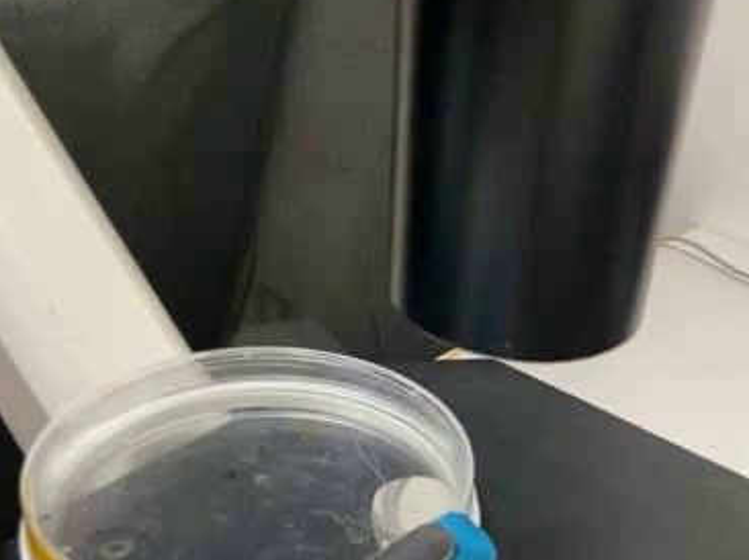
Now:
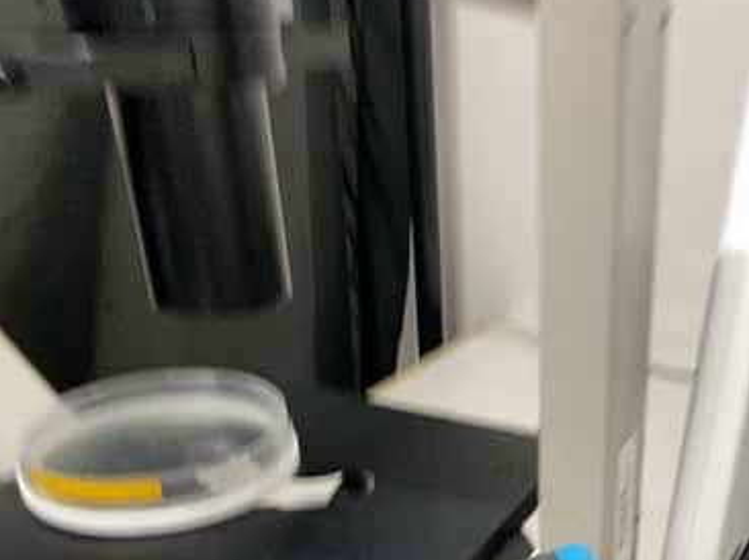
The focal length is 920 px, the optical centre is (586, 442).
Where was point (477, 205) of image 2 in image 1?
hidden
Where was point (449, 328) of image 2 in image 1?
hidden
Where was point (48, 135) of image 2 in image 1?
out of view
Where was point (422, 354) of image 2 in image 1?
hidden
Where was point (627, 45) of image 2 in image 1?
out of view
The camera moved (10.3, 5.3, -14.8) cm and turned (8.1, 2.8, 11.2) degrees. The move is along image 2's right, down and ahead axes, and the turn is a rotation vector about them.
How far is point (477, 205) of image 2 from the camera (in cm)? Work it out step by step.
Match in image 1: hidden, so can't triangulate
Estimated depth ~ 102.0 cm
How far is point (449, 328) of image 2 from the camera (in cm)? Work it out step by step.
Match in image 1: hidden, so can't triangulate
Estimated depth ~ 108.7 cm
